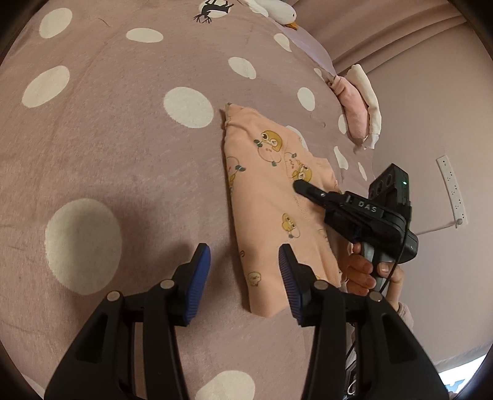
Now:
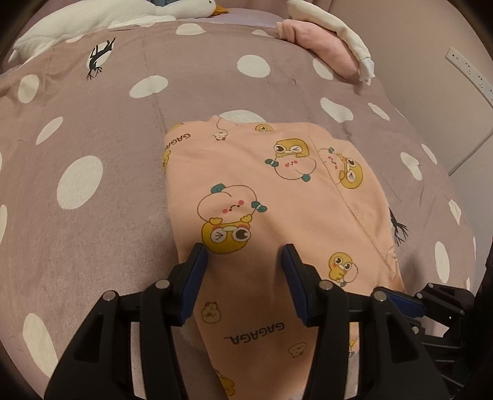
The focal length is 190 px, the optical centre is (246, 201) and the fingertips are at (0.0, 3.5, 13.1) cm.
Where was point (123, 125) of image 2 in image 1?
[226, 88]
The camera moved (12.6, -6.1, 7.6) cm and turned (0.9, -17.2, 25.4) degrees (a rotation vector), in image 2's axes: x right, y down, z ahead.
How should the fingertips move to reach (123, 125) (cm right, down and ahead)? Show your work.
In image 1: (226, 88)
Lens distortion: too large to triangulate
Estimated depth ≈ 18.3 cm
Right of the camera ≈ -15.0 cm
Down from the camera ≈ -9.3 cm
From the fingertips = (right, down, depth) - fingertips = (-15.0, -9.3, 18.3) - (0.0, 3.5, 13.1) = (-15.0, -12.8, 5.2) cm
Is that point where the fingertips would close? no
